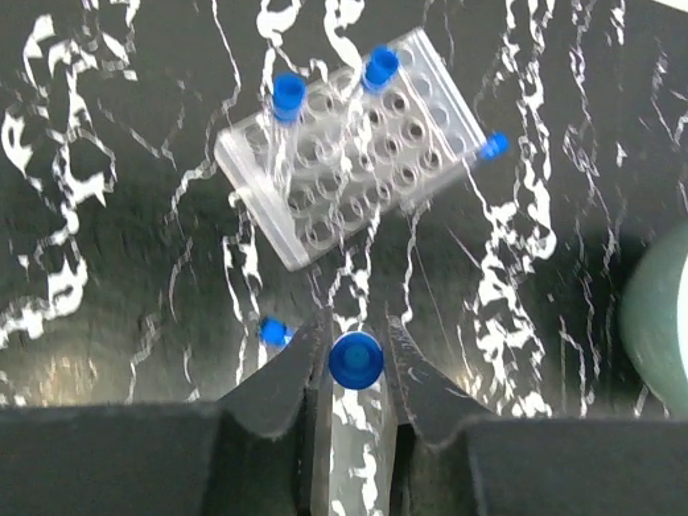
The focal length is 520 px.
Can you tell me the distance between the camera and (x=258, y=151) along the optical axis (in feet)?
0.94

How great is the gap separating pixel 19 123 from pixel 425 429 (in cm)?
27.1

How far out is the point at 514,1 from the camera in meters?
0.35

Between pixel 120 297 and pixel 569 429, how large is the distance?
267 millimetres

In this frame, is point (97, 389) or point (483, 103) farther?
point (483, 103)

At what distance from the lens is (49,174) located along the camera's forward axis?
0.860ft

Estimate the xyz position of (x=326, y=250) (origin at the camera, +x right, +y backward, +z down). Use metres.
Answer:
(-0.010, -0.300, -0.005)

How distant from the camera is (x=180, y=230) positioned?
278mm

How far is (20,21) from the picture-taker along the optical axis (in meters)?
0.26

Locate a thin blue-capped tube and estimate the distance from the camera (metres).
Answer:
[355, 360], 0.123 metres

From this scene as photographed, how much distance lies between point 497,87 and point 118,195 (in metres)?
0.25

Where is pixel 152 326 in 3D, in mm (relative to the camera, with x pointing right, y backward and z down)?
(-99, -271, 36)

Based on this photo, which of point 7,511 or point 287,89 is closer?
point 7,511

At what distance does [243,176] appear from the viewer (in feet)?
0.94

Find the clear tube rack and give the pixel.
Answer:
(346, 159)

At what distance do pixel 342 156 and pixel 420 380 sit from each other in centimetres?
22.5

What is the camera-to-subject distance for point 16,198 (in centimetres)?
25.7

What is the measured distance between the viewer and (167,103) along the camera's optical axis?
0.923 ft
